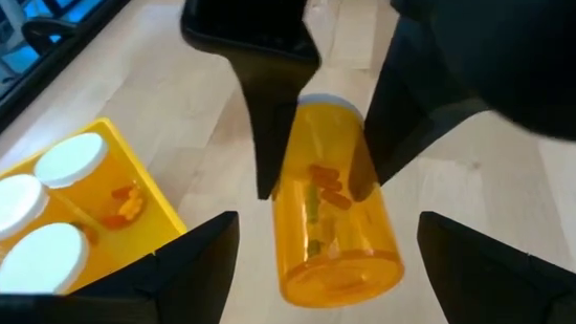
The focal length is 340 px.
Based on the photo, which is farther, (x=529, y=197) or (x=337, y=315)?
(x=529, y=197)

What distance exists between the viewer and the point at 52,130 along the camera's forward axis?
1.195ft

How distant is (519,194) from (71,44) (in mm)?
530

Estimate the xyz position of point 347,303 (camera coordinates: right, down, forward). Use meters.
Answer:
(0.019, 0.046, 0.109)

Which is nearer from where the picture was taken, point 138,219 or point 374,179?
point 374,179

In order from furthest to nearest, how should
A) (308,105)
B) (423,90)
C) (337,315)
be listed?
(337,315), (308,105), (423,90)

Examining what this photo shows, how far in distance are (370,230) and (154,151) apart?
0.268 m

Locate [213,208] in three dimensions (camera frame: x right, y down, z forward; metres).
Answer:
(-0.059, 0.037, 0.271)

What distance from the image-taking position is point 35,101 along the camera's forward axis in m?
0.404

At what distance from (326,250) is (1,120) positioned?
0.431 metres

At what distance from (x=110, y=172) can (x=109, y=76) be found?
0.716ft

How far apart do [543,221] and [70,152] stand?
0.323m

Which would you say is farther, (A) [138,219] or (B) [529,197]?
(A) [138,219]

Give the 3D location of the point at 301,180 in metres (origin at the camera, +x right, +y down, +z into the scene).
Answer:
(0.005, 0.006, 0.115)

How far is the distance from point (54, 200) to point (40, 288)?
0.070 meters

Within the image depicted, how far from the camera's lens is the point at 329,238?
0.327 ft

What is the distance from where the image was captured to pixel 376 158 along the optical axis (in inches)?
5.07

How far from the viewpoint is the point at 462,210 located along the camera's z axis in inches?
9.23

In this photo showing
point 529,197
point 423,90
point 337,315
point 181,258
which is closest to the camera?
point 181,258

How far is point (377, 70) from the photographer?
339mm

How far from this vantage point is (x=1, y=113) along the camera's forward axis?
377 millimetres

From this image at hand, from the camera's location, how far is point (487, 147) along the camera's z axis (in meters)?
0.263

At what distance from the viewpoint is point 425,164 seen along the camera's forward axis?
26.3 centimetres
